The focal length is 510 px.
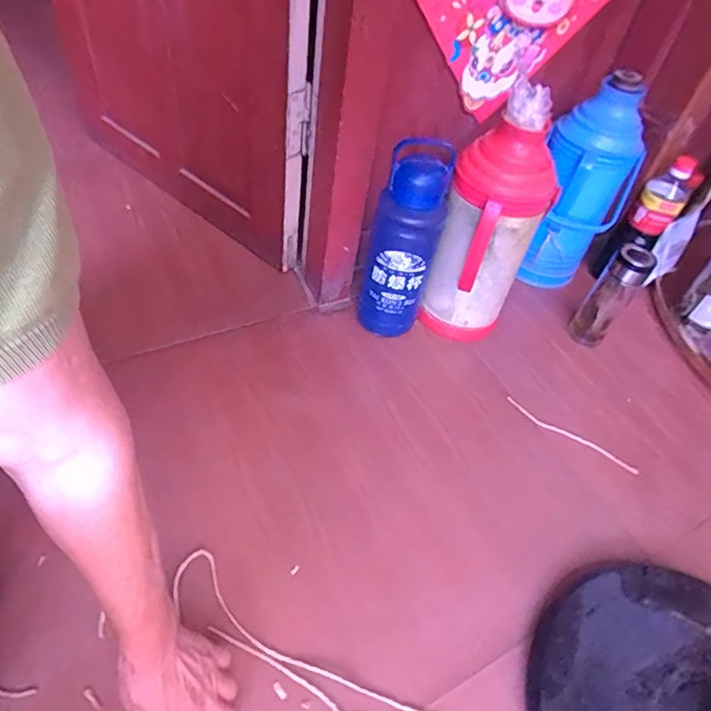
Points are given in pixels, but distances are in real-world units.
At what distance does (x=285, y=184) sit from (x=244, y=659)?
0.667 meters

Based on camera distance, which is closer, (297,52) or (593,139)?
(297,52)

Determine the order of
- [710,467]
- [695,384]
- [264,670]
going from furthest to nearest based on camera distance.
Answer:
[695,384]
[710,467]
[264,670]

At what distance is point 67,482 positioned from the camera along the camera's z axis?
12.15 inches

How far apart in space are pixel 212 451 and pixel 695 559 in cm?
65.0

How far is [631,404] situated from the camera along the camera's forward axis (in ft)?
2.763

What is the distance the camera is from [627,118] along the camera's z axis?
74.4cm

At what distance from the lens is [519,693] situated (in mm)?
552

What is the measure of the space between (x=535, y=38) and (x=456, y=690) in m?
0.868

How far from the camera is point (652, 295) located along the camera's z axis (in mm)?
998

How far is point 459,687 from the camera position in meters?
0.552

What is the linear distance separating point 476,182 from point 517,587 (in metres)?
0.529

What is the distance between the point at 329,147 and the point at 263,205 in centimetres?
21.6

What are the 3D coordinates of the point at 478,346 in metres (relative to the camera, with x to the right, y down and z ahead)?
(0.212, -0.015, 0.881)

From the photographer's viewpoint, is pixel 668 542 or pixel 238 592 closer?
pixel 238 592

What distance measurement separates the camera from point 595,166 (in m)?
0.838

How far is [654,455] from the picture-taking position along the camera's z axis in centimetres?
77.3

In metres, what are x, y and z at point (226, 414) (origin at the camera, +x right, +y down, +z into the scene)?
(-0.188, 0.086, 0.745)

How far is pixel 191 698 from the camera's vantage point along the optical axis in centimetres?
44.5

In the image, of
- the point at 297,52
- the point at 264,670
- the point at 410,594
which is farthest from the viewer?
the point at 297,52

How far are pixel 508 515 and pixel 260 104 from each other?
2.257 feet

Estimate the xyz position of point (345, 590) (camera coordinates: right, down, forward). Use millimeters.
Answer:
(-12, 279, 606)

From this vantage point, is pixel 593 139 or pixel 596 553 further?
pixel 593 139
